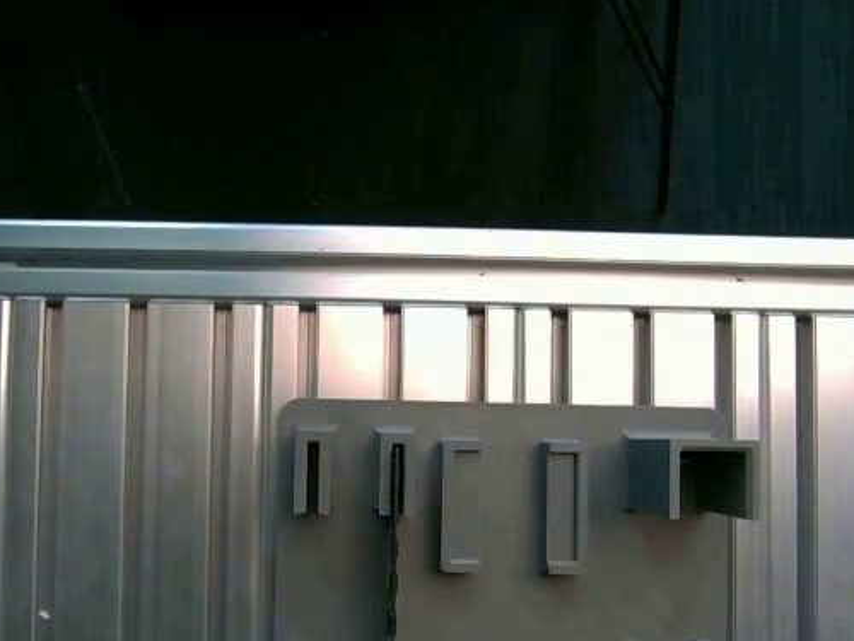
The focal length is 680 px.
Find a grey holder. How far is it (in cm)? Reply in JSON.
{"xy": [702, 489], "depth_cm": 30.8}
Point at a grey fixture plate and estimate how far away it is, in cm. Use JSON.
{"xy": [653, 588], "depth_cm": 31.0}
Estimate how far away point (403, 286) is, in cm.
31.9
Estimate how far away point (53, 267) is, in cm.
31.7
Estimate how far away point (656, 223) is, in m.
1.16
